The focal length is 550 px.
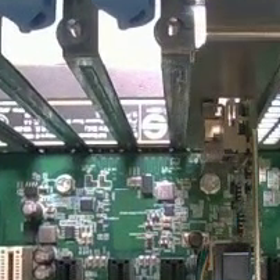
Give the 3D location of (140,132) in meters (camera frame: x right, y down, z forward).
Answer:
(0.000, -0.002, 0.201)

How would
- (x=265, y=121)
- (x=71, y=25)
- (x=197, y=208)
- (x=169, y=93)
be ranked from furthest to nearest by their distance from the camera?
1. (x=197, y=208)
2. (x=265, y=121)
3. (x=169, y=93)
4. (x=71, y=25)

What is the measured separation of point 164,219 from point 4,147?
2.69 inches

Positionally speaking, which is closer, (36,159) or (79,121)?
(79,121)

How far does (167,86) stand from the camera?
14.0 cm

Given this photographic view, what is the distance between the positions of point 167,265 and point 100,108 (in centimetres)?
7.4

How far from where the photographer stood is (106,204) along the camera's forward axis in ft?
0.725

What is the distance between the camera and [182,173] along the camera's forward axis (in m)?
0.221

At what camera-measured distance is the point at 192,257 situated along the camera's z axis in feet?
0.701

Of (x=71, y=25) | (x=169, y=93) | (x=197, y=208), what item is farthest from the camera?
(x=197, y=208)

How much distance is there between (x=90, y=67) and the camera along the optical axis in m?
0.126

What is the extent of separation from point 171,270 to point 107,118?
6.8cm

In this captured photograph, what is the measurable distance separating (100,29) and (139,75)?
0.075 feet

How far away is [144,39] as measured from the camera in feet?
0.390

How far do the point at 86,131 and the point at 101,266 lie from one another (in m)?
0.058

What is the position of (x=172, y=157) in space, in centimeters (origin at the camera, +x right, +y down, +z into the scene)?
(1.3, 0.7, 22.3)

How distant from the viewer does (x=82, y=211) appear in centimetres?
22.0

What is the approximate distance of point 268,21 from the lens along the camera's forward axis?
0.368 ft

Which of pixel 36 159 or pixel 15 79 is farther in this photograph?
pixel 36 159

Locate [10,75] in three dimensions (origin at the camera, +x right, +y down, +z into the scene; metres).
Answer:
(-0.030, -0.015, 0.133)

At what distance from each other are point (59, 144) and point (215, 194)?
0.065 meters

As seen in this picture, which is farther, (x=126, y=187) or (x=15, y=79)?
(x=126, y=187)

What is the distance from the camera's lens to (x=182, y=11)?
0.381 feet
